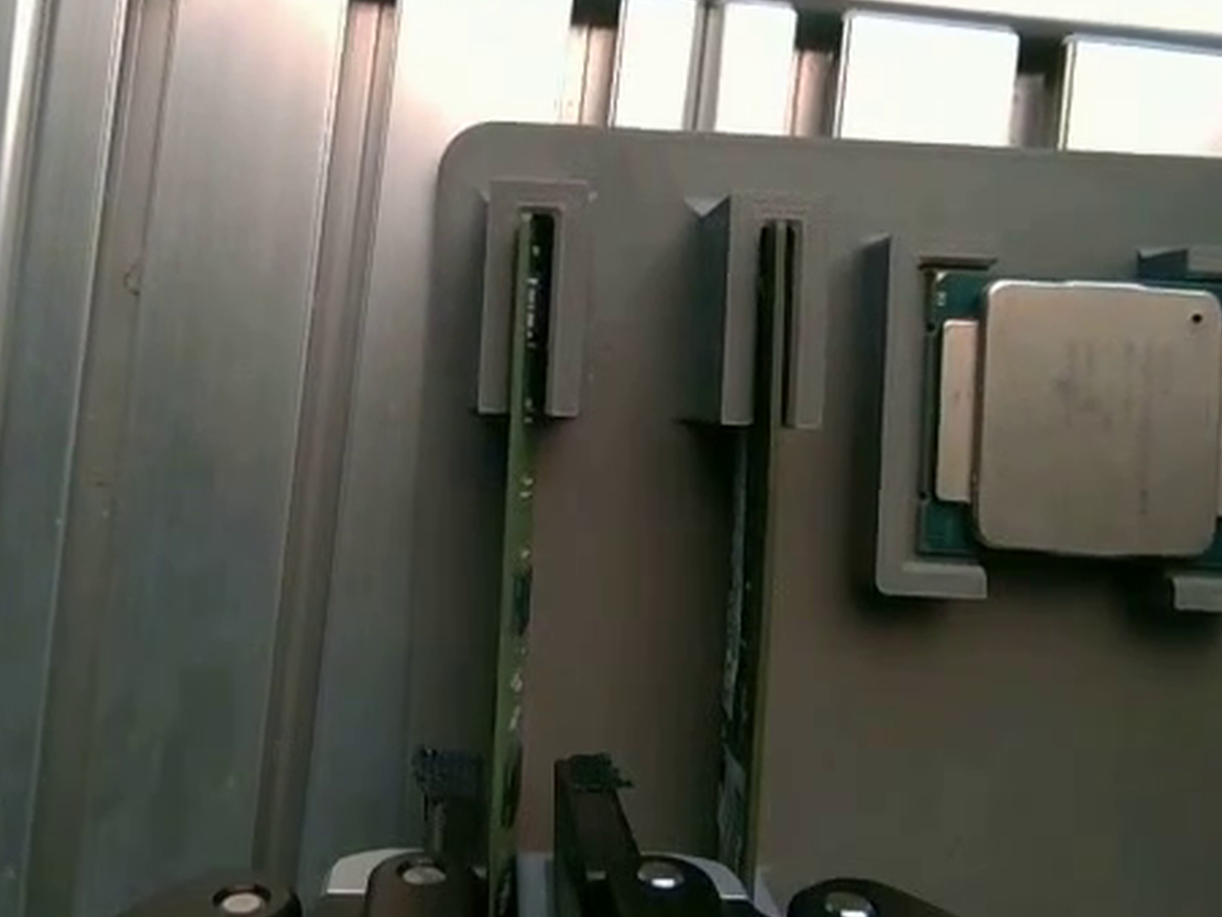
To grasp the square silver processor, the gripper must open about 37 mm.
